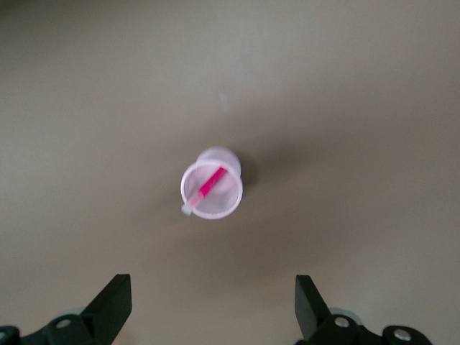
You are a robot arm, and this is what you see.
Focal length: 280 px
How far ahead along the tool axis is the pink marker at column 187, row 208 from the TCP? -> 241 millimeters
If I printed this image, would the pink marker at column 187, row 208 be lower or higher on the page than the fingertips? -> higher
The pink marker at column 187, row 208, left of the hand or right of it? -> left
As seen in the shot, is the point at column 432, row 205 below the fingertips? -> no
